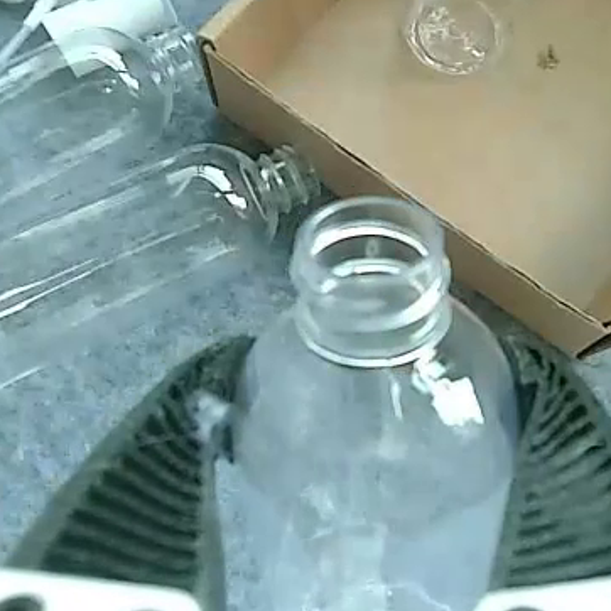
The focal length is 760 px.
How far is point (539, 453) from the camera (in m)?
0.096
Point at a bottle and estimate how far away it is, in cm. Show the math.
Location: (375, 429)
Opposite edges: (233, 408), (515, 408)
Size in pixels = 515 - 233 = 282 px
Real size ≈ 4.0 cm
Depth = focal length · real size / size in pixels = 760 · 4.0 / 282 = 10.8 cm
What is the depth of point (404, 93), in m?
0.271
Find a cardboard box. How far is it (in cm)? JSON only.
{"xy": [574, 176], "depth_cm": 26.4}
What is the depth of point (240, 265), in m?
0.242
